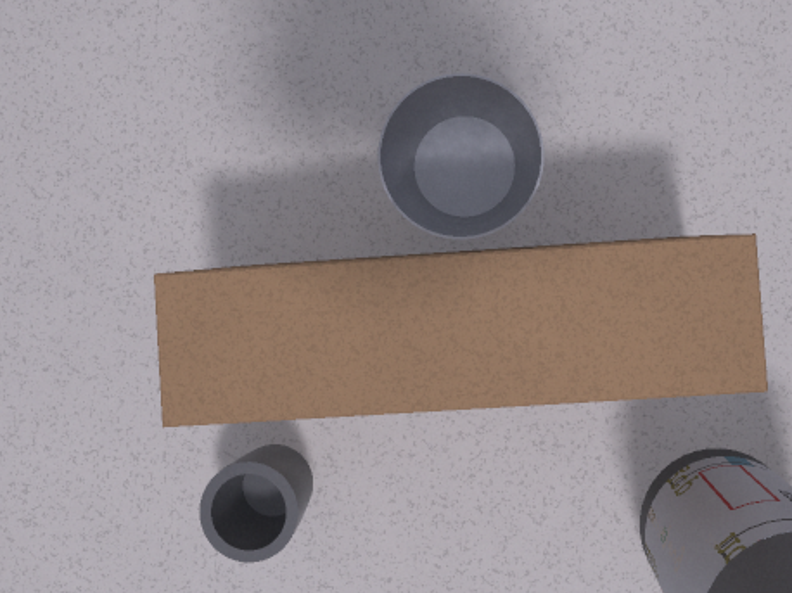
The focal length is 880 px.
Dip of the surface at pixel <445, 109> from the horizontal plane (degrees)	77 degrees
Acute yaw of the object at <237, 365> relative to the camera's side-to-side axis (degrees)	4 degrees
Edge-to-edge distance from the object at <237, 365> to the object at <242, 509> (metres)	0.028 m
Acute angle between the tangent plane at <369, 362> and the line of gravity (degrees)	90 degrees
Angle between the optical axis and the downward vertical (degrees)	7 degrees
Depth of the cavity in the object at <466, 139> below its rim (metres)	0.047 m
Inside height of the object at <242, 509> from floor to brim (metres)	0.038 m
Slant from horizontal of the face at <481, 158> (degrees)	0 degrees
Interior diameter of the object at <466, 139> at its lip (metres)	0.064 m
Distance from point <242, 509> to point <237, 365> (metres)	0.125 m
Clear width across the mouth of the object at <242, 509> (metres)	0.031 m
